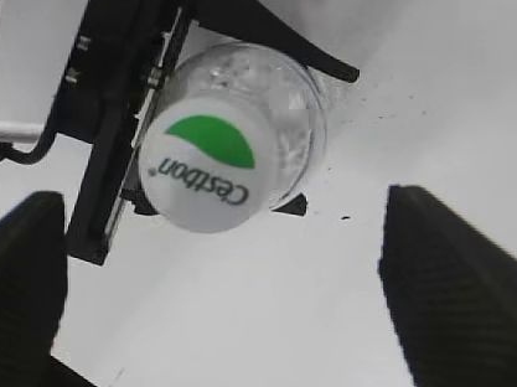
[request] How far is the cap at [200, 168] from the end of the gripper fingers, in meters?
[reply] 0.02 m.
